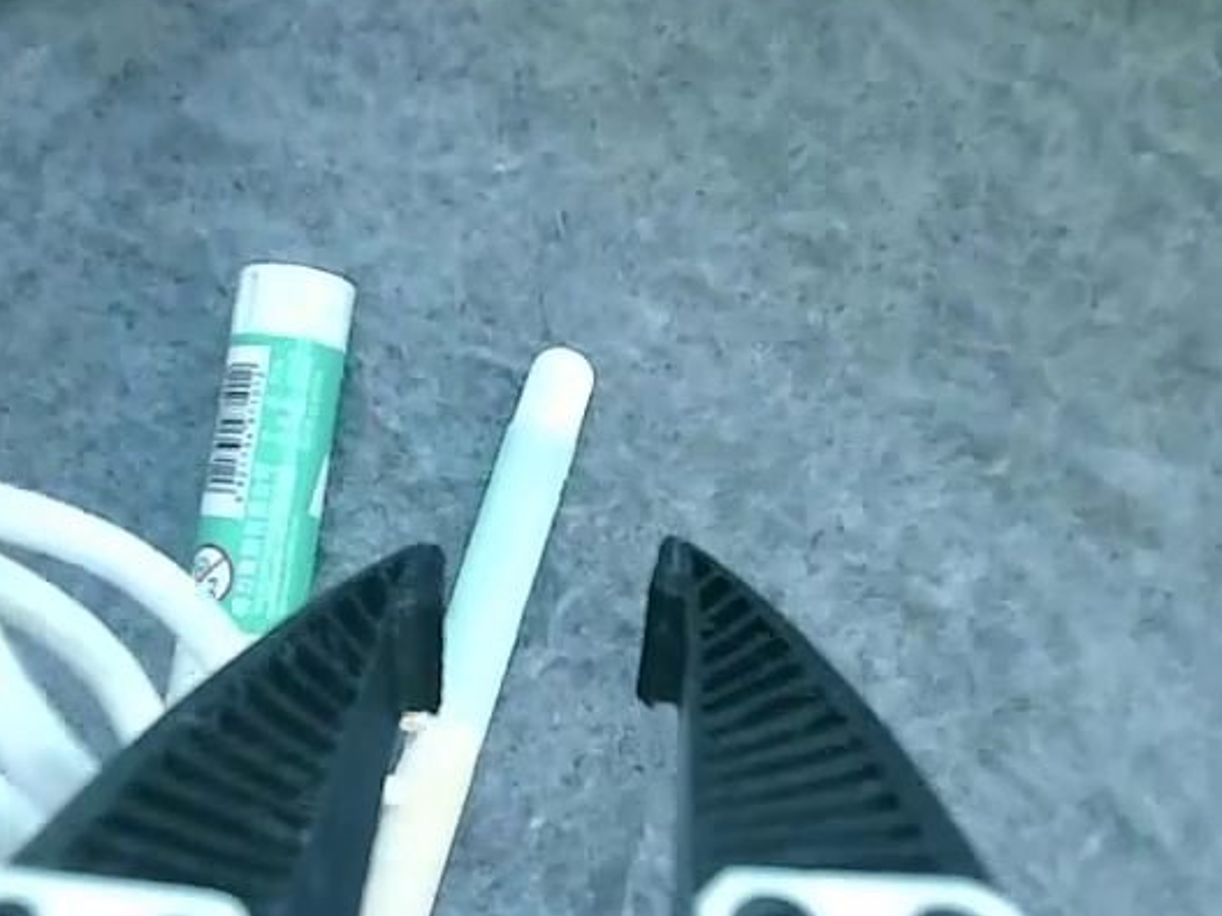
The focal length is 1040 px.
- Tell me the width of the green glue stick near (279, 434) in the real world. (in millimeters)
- 19 mm
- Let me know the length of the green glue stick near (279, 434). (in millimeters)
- 58 mm
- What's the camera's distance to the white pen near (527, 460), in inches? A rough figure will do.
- 7 in
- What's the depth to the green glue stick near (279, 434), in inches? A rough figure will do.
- 7 in
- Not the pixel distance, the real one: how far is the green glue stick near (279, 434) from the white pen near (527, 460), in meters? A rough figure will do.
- 0.04 m
